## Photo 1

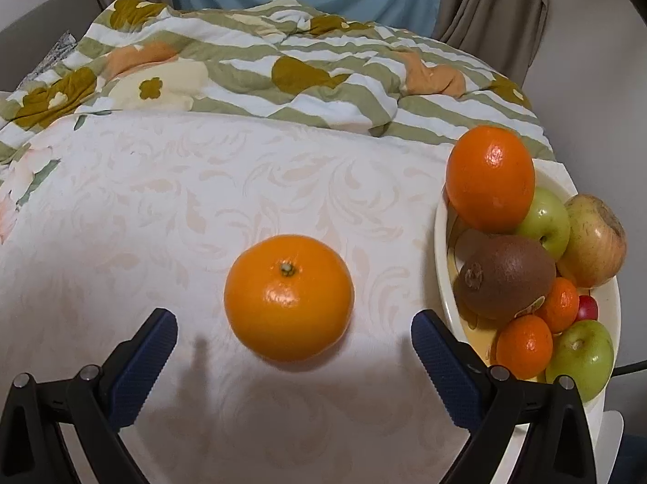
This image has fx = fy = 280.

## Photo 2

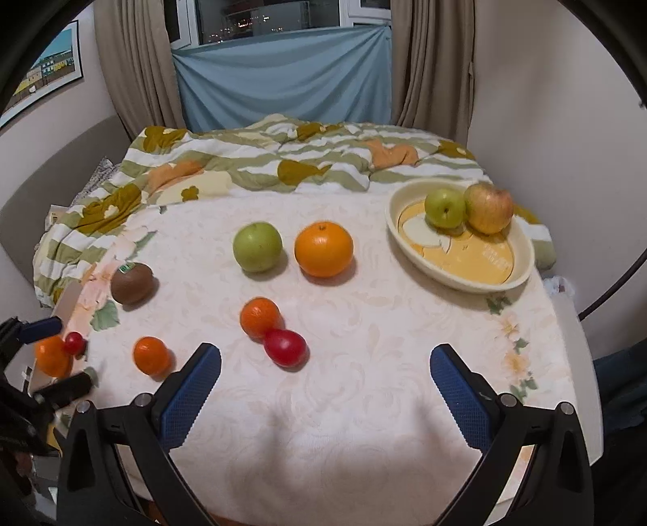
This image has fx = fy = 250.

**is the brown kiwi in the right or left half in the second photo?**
Left.

